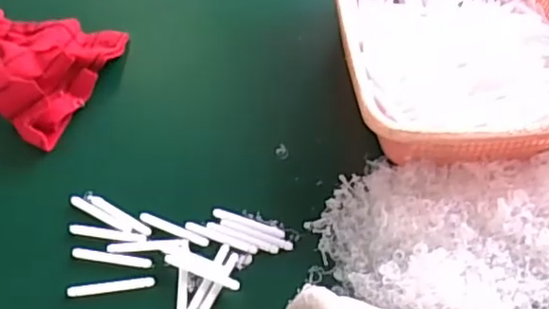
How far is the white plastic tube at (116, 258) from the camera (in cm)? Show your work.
Edges: (71, 252), (152, 265)
Real size ~ 6.1 cm
Size in pixels = sqrt((152 - 71)**2 + (265 - 252)**2) = 82 px
Focal length ~ 610 px
Distance = focal length * real size / size in pixels = 610 * 6.1 / 82 = 45.4 cm
